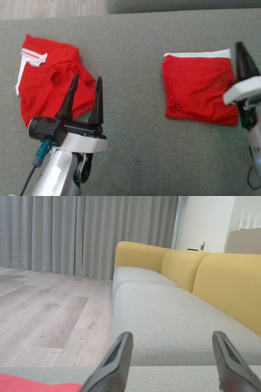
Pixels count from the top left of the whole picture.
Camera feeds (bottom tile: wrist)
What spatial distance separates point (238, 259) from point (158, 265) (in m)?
1.705

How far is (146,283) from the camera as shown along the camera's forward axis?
1514 mm

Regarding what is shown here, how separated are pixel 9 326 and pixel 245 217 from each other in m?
1.954

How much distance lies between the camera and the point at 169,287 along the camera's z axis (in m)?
1.467

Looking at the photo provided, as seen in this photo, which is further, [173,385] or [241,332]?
[241,332]

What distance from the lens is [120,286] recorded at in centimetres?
149.7

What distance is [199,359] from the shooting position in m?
0.567

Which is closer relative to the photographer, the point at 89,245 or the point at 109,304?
the point at 109,304

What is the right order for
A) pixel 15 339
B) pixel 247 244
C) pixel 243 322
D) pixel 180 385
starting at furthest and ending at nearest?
1. pixel 247 244
2. pixel 15 339
3. pixel 243 322
4. pixel 180 385

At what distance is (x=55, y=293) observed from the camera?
7.754 ft

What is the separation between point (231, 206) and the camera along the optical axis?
1760 millimetres

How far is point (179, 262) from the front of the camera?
204.1 centimetres

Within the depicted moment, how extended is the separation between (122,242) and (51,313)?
4.882ft

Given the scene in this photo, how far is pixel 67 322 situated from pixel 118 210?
2.447 m

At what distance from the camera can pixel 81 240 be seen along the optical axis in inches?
138.96

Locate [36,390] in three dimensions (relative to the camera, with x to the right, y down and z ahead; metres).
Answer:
(-0.121, 0.124, 0.270)

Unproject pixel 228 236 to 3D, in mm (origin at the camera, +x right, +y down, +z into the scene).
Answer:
(879, -522, 1782)

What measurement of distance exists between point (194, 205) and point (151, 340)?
8.525 feet

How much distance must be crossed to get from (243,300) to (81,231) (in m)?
3.031

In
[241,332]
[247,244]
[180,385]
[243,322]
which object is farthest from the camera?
[247,244]

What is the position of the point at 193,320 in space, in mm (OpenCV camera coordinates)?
(236, 98, 740)

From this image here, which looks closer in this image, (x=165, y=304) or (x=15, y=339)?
(x=165, y=304)

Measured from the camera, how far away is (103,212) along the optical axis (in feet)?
11.387
